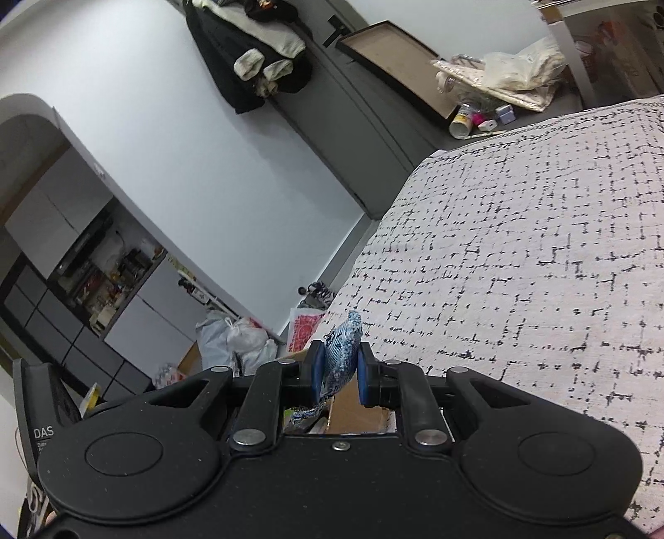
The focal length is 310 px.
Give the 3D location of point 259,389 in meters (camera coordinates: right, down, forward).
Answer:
(-0.022, 0.031, 0.077)

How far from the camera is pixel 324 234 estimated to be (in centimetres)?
165.6

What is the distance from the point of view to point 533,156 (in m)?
0.44

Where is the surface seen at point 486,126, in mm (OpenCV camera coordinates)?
(390, -396, 698)

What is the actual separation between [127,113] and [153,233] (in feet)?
1.94

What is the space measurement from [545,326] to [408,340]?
0.18m

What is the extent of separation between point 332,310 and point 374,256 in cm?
13.3

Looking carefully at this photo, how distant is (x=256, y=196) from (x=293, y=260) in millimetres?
368

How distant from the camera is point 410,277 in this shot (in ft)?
1.58

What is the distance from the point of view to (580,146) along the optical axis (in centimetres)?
36.0

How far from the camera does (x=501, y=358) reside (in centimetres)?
27.5

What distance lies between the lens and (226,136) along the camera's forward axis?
132.6 cm

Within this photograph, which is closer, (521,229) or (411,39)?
(521,229)

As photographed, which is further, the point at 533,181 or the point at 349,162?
the point at 349,162

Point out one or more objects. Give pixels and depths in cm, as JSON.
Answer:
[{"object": "dark clothes", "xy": [253, 50], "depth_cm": 96.5}, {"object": "kitchen shelves", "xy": [104, 282], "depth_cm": 215.6}]

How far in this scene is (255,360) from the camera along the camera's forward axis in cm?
140.2

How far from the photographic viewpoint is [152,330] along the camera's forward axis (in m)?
2.08

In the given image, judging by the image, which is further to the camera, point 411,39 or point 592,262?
point 411,39
